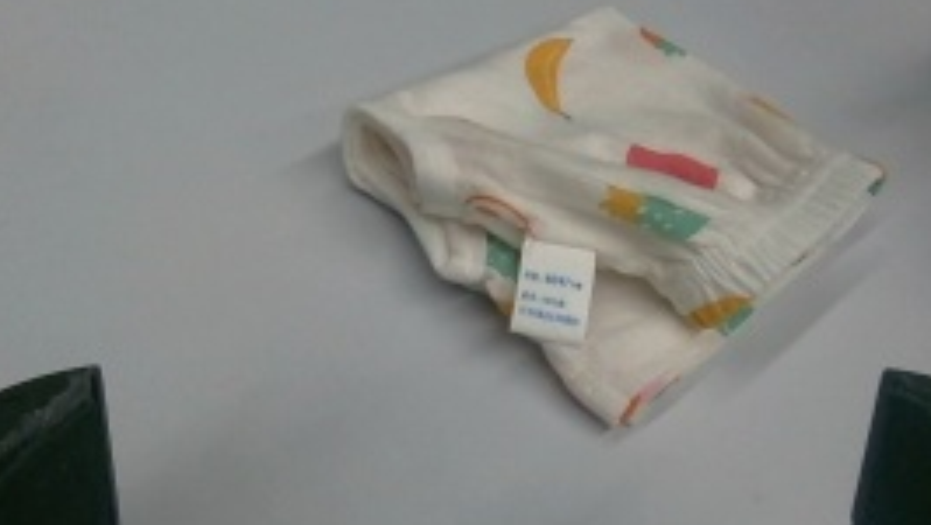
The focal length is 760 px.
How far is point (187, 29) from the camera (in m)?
0.301
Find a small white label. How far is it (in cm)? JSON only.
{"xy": [554, 292], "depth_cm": 20.9}
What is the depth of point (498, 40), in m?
0.327
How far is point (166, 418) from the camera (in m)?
0.190
